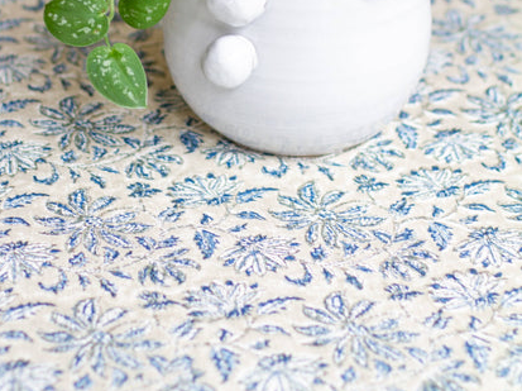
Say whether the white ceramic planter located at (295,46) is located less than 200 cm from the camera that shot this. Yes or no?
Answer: Yes
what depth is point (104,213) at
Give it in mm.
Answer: 859 mm
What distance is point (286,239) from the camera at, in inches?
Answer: 33.2 in
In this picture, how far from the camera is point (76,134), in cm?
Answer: 92.7 cm
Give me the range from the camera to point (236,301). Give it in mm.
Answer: 799 mm
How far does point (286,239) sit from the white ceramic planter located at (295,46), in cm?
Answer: 10.7 cm
